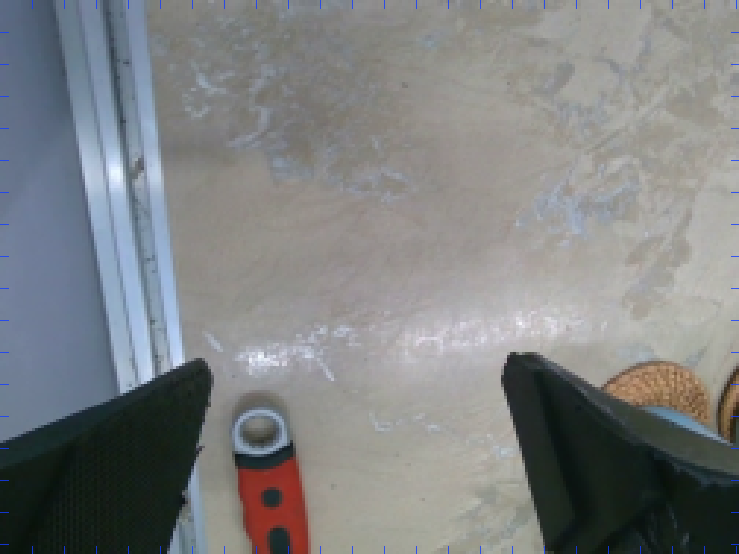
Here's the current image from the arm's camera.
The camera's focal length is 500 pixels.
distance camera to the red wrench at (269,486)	282mm
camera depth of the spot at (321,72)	241mm
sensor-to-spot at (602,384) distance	323mm
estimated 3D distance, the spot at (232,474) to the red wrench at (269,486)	26mm
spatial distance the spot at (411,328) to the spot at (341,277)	52mm
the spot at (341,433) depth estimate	298mm
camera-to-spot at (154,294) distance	272mm
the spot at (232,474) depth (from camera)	292mm
